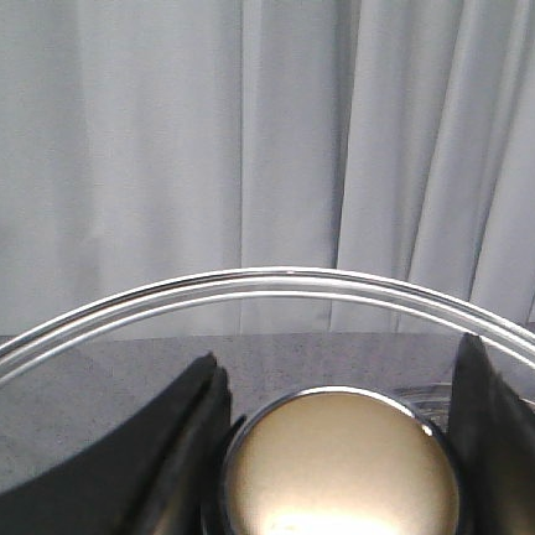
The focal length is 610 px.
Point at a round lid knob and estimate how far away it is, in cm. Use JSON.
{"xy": [339, 482], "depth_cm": 9.6}
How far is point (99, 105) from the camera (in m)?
0.621
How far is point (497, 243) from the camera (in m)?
0.783
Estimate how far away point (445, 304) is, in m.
0.211
